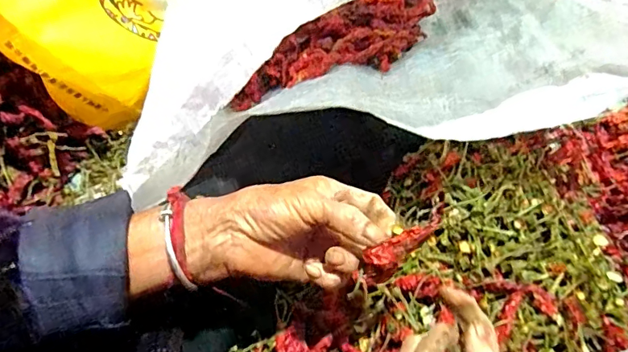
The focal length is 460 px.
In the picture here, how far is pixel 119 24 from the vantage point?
1.671ft

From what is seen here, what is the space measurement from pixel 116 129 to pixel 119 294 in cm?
32.2

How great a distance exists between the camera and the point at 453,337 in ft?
1.01

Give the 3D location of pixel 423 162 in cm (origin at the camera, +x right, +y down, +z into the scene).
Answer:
(11.2, -1.4, 47.0)

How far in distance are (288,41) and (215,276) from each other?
14.71 inches

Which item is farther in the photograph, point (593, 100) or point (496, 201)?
point (496, 201)

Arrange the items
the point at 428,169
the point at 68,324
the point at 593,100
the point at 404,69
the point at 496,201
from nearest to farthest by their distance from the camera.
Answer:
the point at 68,324 → the point at 593,100 → the point at 496,201 → the point at 428,169 → the point at 404,69

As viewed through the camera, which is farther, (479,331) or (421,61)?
(421,61)

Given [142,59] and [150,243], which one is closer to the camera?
[150,243]

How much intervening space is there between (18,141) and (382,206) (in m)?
0.42

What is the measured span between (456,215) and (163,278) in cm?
26.7

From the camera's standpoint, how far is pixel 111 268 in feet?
0.94

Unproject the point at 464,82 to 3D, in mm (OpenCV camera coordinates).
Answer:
(151, -94, 458)

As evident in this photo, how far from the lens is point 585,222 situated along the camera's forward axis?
421 mm

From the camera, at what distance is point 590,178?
20.44 inches

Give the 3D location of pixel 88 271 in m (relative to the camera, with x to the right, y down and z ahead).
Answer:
(-0.138, 0.059, 0.281)

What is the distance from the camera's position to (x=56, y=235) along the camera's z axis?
289 millimetres

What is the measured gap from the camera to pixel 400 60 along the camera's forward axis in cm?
53.3

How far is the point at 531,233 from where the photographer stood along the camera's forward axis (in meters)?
0.41

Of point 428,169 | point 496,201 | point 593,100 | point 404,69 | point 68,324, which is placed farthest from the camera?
point 404,69

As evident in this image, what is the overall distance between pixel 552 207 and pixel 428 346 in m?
0.20

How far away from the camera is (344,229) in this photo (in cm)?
28.9

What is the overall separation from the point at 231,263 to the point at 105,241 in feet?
0.26
